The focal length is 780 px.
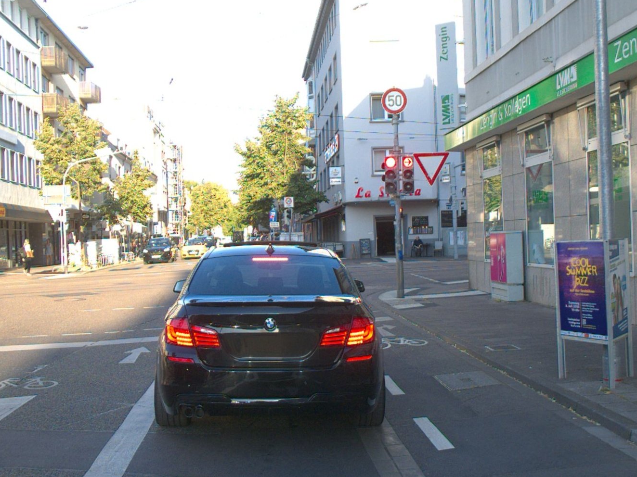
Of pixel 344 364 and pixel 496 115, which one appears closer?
pixel 344 364

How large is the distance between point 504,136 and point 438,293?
3885 mm

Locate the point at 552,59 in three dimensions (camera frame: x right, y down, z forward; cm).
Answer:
(403, -294, 1356)

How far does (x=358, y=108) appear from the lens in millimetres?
47017

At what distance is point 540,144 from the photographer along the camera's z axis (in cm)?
1518

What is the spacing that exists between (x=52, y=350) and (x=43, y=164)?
44.2 meters

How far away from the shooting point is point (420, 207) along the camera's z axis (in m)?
47.3

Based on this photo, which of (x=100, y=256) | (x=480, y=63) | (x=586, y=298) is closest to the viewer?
(x=586, y=298)

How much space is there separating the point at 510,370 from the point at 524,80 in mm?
8377

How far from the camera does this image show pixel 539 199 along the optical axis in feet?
49.4

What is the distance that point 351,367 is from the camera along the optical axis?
18.1 ft

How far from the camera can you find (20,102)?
47430mm

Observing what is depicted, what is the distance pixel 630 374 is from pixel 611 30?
3063mm

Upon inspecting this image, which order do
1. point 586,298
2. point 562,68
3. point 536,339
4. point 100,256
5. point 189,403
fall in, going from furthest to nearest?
1. point 100,256
2. point 562,68
3. point 536,339
4. point 586,298
5. point 189,403

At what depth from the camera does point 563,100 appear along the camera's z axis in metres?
12.5

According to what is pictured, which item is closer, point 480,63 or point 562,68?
point 562,68

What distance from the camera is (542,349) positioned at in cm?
920

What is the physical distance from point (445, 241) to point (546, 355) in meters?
38.8

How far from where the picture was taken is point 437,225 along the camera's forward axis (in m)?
47.5

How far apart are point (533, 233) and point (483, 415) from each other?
30.0 ft

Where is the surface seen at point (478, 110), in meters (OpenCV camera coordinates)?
(3.70, -2.82, 18.18)

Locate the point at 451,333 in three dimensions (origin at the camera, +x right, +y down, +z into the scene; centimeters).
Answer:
(191, 130, 1120)

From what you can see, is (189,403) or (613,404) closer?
(189,403)
